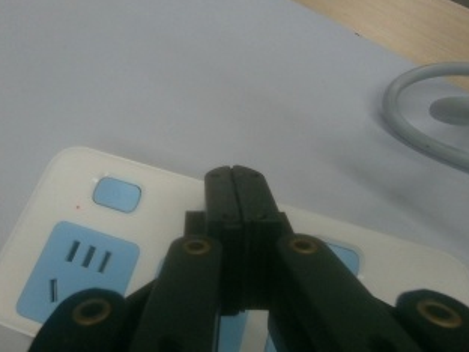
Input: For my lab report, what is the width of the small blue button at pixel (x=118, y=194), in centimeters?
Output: 1.1 centimeters
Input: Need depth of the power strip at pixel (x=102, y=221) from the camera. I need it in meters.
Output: 0.122 meters
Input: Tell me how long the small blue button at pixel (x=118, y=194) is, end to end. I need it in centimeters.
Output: 1.7 centimeters
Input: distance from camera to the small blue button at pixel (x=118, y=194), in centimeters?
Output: 12.7 centimeters
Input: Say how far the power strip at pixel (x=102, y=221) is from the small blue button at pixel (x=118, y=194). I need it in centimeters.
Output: 1.2 centimeters
